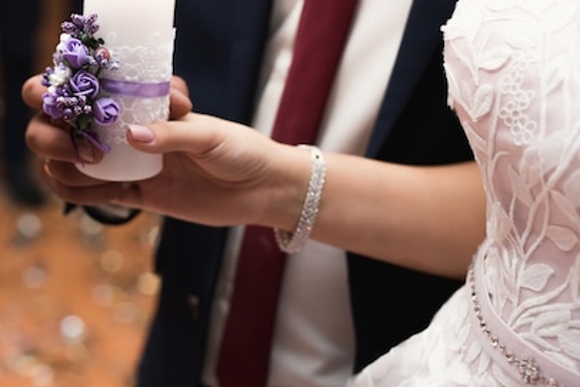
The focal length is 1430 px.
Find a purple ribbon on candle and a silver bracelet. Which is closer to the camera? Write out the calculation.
Purple ribbon on candle: pixel (135, 87), depth ~ 84.6 cm
Silver bracelet: pixel (307, 206), depth ~ 93.2 cm
Comparison: 84.6 < 93.2
Closer: purple ribbon on candle
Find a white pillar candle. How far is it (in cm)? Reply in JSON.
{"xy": [133, 46], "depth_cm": 84.3}
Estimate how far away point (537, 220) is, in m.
0.789
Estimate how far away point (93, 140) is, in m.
0.847
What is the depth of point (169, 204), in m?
0.948
